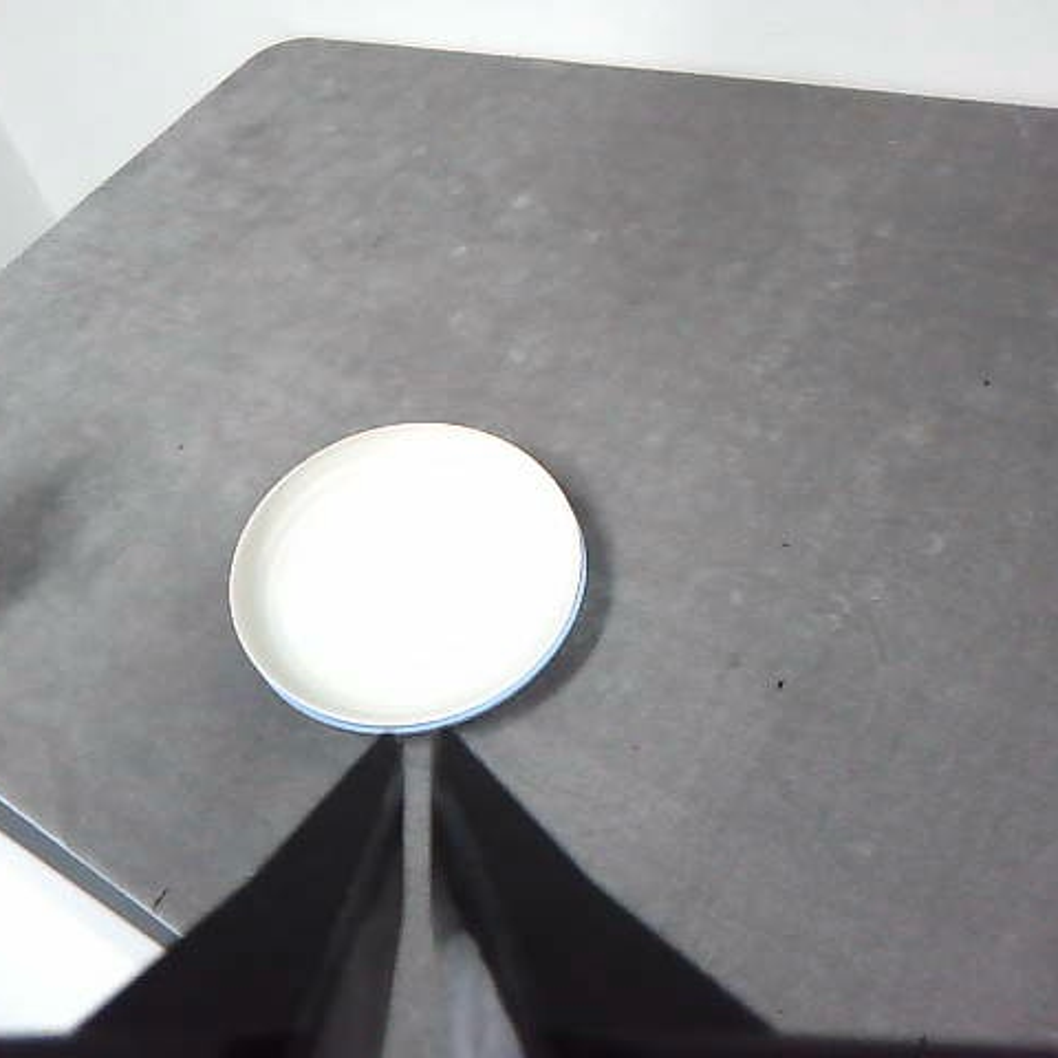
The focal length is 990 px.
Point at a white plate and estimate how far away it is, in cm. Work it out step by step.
Position in the image: (406, 583)
Edges: (245, 651), (568, 505)
Apparent size = √((568 − 245)² + (651 − 505)²) = 354 px
True size ≈ 20.1 cm
Distance from the camera = focal length × true size ÷ apparent size = 990 × 20.1 ÷ 354 = 56.2 cm
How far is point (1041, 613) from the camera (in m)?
0.490
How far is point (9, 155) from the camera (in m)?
1.482
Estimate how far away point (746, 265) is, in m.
0.688
